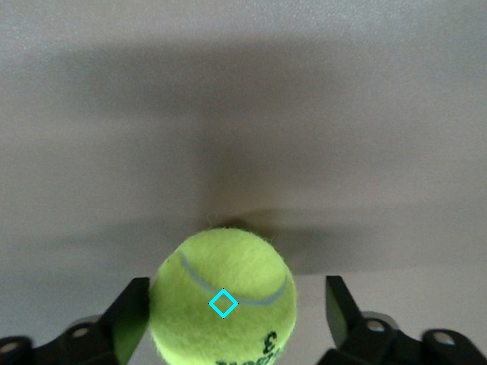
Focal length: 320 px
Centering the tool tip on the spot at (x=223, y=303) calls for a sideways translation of 0.4 cm to the left.
